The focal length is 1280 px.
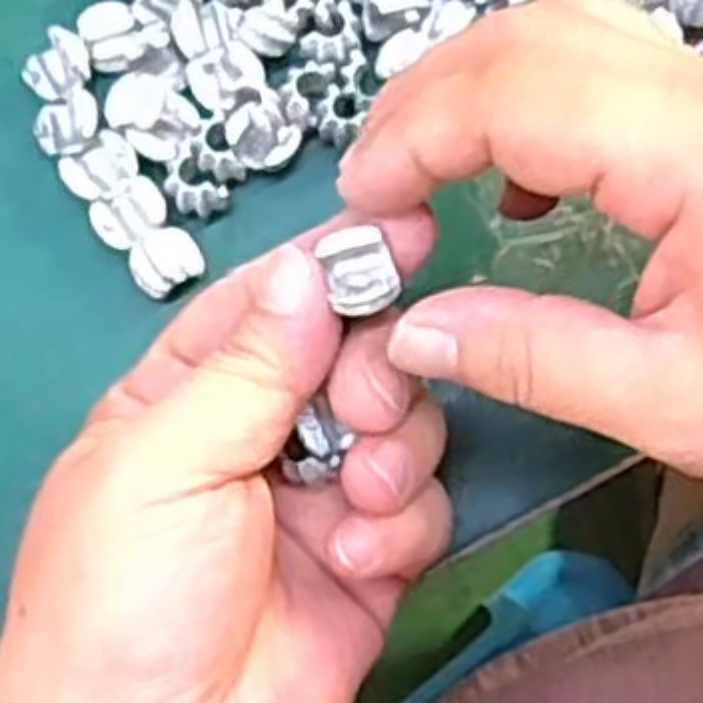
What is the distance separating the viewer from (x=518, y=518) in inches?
11.71

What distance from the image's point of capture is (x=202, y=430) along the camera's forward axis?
9.08 inches

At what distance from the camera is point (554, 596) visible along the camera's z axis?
3.143 ft

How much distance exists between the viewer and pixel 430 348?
0.232m

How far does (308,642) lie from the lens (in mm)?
248

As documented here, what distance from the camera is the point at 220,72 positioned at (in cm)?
31.1

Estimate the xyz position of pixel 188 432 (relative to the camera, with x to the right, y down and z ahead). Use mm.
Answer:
(-29, 14, 230)

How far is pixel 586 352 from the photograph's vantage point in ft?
0.727

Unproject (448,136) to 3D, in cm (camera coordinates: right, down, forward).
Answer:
(1.7, -3.7, 22.0)

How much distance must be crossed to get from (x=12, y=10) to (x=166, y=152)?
5.9 centimetres

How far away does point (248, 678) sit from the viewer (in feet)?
0.775

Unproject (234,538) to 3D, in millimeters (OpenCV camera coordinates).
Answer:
(-20, 33, 228)

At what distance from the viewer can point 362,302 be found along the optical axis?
0.237 metres
